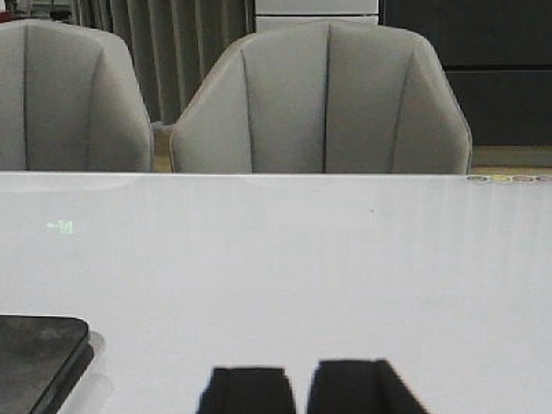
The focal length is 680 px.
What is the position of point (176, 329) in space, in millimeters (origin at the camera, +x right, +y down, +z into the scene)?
(-77, 96, 527)

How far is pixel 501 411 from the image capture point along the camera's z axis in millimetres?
421

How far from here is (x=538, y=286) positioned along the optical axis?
1.896ft

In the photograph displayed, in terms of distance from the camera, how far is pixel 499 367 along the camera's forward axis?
46.5cm

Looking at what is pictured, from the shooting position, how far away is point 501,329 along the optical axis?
1.686ft

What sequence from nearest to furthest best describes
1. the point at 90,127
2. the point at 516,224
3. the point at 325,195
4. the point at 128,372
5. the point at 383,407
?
the point at 383,407, the point at 128,372, the point at 516,224, the point at 325,195, the point at 90,127

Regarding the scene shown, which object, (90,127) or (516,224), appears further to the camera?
(90,127)

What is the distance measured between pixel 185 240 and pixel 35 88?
2.192ft

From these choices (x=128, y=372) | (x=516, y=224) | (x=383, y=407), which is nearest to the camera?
(x=383, y=407)

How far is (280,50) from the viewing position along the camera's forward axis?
1.176 m

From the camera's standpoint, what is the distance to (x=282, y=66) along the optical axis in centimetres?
117.4

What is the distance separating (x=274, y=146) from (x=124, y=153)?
253 mm

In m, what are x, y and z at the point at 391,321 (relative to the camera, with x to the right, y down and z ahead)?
(0.091, 0.090, 0.530)

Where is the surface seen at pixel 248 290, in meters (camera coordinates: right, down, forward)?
(-0.024, 0.073, 0.584)

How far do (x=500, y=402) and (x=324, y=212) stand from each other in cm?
36.0

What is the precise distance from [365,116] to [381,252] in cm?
52.7

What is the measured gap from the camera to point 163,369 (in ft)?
1.554

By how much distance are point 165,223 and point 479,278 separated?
1.100ft

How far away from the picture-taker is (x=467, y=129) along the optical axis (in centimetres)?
102.1

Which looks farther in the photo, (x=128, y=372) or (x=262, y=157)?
(x=262, y=157)

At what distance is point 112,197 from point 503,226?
453 millimetres

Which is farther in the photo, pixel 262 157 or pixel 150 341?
pixel 262 157

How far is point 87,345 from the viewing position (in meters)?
0.445
